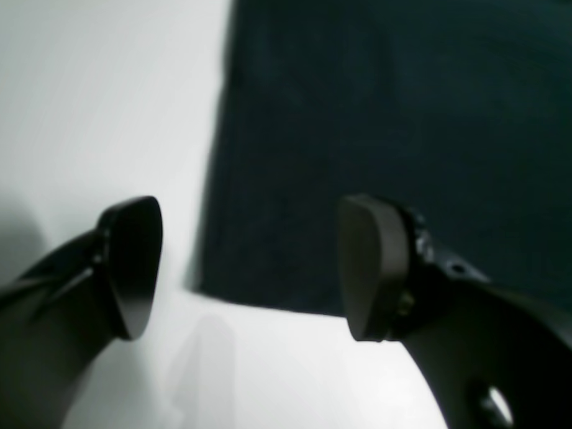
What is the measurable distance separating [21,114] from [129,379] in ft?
0.573

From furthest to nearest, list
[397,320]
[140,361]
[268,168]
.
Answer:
[268,168] → [140,361] → [397,320]

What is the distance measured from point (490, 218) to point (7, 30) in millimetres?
370

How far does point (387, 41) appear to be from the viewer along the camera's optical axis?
0.319 metres

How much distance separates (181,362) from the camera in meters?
0.182

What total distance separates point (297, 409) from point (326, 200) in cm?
13.4

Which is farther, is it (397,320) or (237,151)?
(237,151)

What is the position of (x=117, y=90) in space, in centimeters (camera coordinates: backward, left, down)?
(-22.4, 11.7, -8.6)

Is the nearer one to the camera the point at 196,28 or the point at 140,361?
the point at 140,361

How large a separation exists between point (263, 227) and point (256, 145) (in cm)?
6.3

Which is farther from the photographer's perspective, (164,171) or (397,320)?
(164,171)

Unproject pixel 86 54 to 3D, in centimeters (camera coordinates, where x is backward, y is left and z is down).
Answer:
(-22.7, 14.1, -11.3)

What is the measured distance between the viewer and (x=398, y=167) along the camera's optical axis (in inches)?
10.50

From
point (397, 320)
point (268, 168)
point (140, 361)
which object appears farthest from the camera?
point (268, 168)

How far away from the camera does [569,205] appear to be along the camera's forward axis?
28.5 centimetres

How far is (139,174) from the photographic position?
21.1 cm

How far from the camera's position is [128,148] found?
21.3 cm

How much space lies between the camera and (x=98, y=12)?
244 millimetres

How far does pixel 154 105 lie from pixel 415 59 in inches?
9.17

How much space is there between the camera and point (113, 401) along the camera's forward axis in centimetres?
16.6

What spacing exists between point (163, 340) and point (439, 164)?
0.237 meters

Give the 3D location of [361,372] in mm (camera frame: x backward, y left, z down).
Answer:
(-206, -45, 95)

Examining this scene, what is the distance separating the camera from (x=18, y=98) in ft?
0.659
